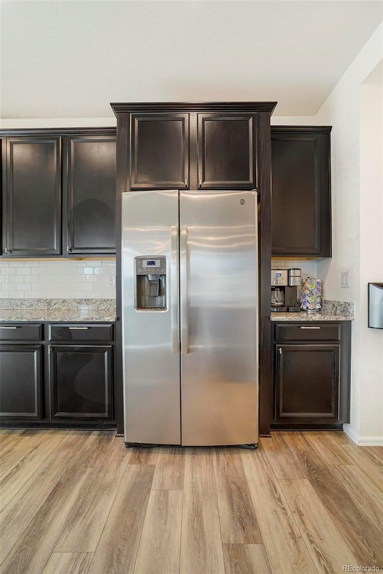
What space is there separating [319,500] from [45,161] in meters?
3.22

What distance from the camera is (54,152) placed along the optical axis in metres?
2.91

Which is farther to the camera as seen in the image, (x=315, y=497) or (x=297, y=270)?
(x=297, y=270)

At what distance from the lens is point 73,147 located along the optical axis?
290 cm

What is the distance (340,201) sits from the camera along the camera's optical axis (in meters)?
2.73

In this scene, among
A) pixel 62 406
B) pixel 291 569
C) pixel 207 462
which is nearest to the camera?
pixel 291 569

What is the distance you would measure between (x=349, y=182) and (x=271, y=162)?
675 millimetres

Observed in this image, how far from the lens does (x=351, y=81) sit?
2.50 meters

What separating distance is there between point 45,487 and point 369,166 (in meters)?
3.01

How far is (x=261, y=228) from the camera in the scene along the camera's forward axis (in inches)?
98.7

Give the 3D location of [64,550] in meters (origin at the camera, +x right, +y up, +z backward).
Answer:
(-0.57, -1.17, -1.47)

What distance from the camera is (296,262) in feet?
10.6

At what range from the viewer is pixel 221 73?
2.55 metres

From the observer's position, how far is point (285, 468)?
2125 mm

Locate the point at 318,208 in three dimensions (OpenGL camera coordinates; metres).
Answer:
(1.11, 0.69, -2.90)

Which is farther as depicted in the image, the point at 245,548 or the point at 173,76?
the point at 173,76

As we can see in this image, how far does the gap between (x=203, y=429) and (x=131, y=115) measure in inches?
93.5

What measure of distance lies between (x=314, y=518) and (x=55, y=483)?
4.78 feet

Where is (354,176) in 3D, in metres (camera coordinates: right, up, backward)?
(1.23, 0.83, -2.50)

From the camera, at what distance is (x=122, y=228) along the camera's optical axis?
2.38 metres

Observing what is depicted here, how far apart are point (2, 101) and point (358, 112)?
9.93 ft

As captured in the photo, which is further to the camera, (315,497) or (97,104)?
(97,104)

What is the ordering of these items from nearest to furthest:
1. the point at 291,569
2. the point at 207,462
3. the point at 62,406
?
the point at 291,569
the point at 207,462
the point at 62,406
